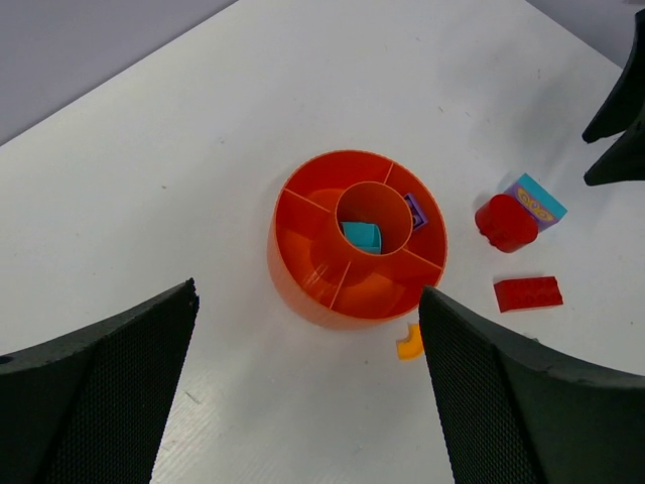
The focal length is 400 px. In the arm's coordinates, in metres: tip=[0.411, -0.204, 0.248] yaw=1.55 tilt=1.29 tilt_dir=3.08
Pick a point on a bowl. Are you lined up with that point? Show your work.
Bowl: at (285, 272)
Where the gripper would land if lowered vertically: (280, 362)
Gap right in the picture ≈ -0.003 m
Gap up in the picture ≈ 0.053 m
Picture right, in the arm's axes = (cos(yaw), sin(yaw)) = (cos(1.55), sin(1.55)) = (0.021, 1.000)
Picture up, in the arm's axes = (-sin(yaw), cos(yaw)) = (-1.000, 0.021)
Move = gap right × picture right + gap up × picture up = -0.003 × (0.021, 1.000) + 0.053 × (-1.000, 0.021) = (-0.053, -0.002) m
Target = tip + move = (0.411, -0.204) + (-0.053, -0.002) = (0.358, -0.206) m
Length of the move = √((-0.053)² + (-0.002)²) = 0.053 m
Lined up (within 0.02 m)? 0.053 ≥ 0.02, so no
